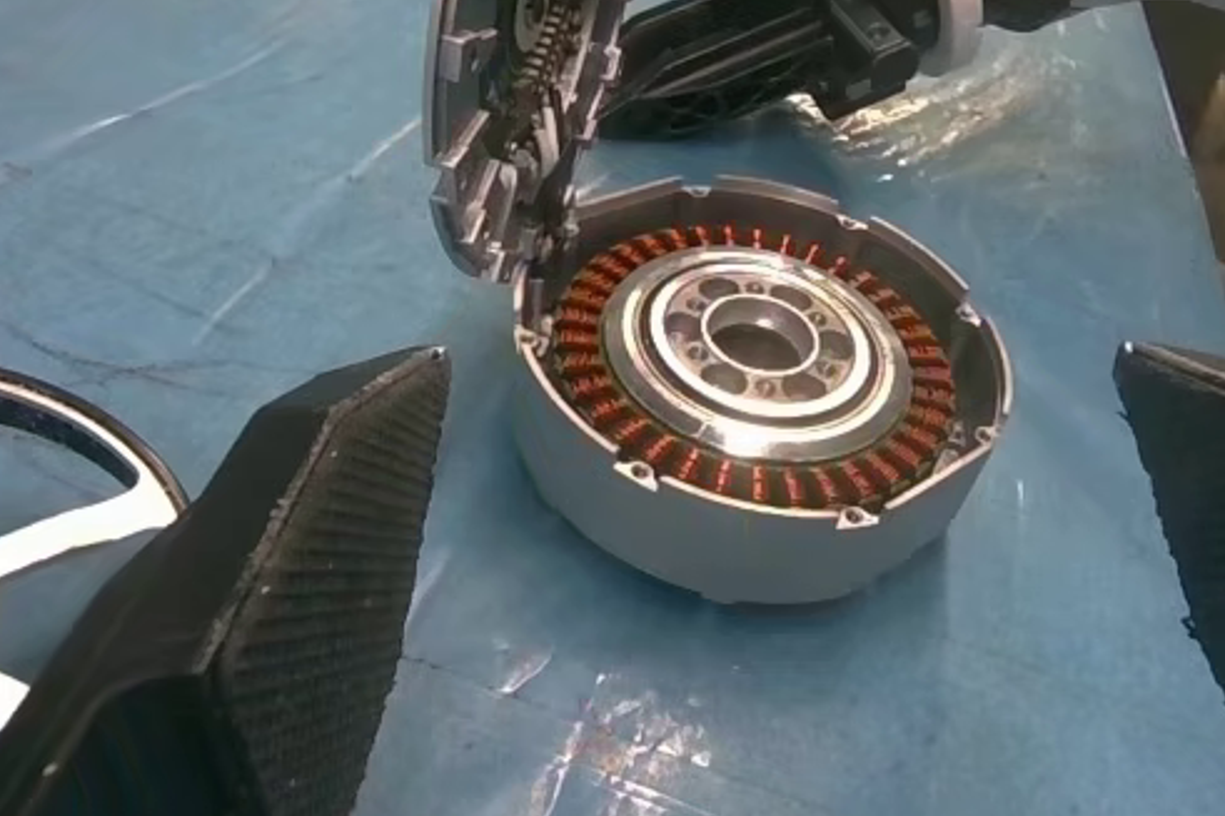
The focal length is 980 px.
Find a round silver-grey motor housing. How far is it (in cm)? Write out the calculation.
Location: (757, 373)
Edge pixels: (517, 391), (1009, 391)
Span in the image = 1009 - 517 = 492 px
Actual span ≈ 8.9 cm
Depth = focal length · actual span / span in the image = 980 · 8.9 / 492 = 17.7 cm
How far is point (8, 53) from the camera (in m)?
0.269
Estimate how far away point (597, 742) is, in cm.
14.5
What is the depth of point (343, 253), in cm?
22.5
